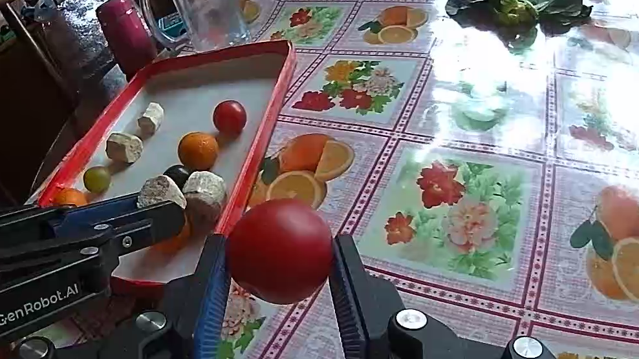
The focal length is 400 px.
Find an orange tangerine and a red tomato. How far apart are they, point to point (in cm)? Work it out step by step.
Orange tangerine: at (196, 151), depth ≈ 32.6 cm
Red tomato: at (279, 247), depth ≈ 10.4 cm
Difference in the image plane ≈ 7.0 cm
Depth difference = 32.6 - 10.4 = 22.2 cm
Distance = √(difference in the image plane² + depth difference²) = √(7.0² + 22.2²) = 23.3 cm
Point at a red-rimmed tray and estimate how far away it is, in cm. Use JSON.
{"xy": [253, 73], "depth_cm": 44.4}
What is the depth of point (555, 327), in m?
0.155
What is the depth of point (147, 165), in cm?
36.9
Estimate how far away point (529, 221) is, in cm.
21.0
